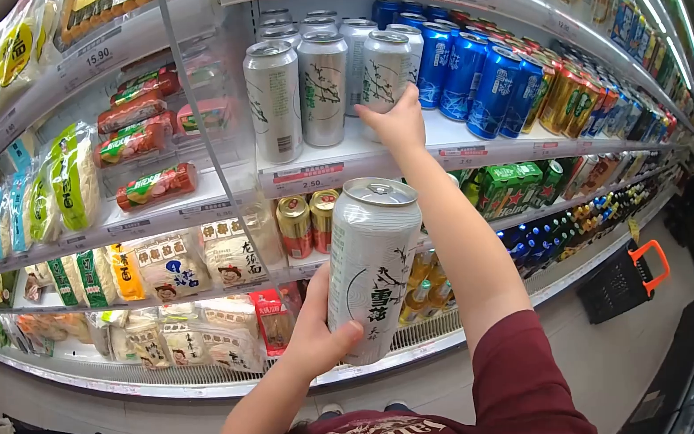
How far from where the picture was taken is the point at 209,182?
1.291 feet

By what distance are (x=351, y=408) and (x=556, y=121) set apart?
4.374ft

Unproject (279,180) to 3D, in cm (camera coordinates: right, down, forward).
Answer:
(-9.3, -5.1, 37.2)

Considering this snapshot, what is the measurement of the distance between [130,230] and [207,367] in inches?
25.86

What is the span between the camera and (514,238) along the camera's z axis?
0.856 m

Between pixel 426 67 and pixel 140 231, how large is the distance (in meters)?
0.566

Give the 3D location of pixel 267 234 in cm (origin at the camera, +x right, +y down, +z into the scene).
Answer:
(-15.9, 3.5, 53.6)

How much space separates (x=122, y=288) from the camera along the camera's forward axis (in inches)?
19.98

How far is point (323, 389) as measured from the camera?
92.8cm

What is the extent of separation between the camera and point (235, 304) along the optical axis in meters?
0.738

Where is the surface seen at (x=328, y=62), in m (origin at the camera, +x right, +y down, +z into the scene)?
(-0.021, -0.196, 0.307)

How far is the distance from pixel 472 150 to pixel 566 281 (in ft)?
3.793

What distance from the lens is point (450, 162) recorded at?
1.401ft

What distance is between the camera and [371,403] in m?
1.077

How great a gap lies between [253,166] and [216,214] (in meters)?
0.095

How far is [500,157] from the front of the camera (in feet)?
1.476

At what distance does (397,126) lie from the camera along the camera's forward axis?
337 millimetres
